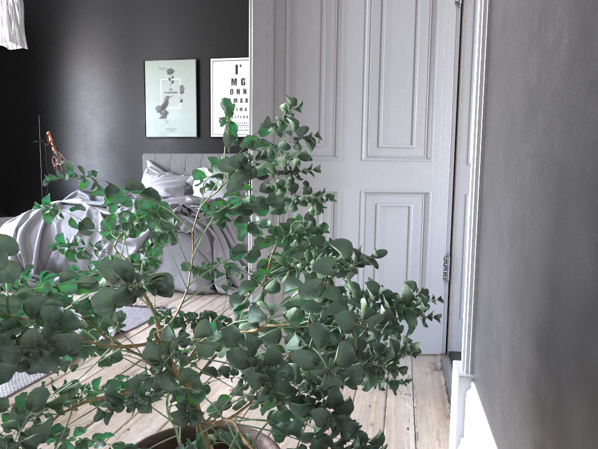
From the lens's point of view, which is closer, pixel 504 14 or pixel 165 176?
pixel 504 14

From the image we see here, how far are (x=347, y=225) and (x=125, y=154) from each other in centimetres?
561

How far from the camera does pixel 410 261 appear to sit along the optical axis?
281 centimetres

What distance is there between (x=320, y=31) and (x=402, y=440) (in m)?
1.97

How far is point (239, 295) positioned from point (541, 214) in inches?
21.6

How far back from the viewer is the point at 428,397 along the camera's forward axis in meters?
2.30

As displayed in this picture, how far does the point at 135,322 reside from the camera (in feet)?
11.2

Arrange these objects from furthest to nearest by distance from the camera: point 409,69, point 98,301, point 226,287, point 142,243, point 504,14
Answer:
point 142,243 > point 409,69 > point 504,14 > point 226,287 > point 98,301

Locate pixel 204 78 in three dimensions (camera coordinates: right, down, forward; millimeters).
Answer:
(-1305, -2160, 7167)

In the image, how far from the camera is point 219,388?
2.37 m

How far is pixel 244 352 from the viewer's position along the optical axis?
2.06 feet

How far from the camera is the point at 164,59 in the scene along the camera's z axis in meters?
7.19

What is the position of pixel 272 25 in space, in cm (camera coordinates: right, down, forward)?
(-13, -106, 263)

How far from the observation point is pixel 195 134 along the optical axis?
7218mm

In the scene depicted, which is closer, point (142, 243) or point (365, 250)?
point (365, 250)

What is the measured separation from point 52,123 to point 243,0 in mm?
3361

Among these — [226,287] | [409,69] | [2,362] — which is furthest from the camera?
[409,69]

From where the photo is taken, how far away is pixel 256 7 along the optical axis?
8.55 feet

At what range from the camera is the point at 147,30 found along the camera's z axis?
286 inches

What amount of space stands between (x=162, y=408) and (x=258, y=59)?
5.65 ft

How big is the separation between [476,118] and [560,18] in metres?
0.78

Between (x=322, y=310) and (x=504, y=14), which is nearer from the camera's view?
(x=322, y=310)

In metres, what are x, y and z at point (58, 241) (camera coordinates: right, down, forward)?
(-0.55, 0.02, 1.19)
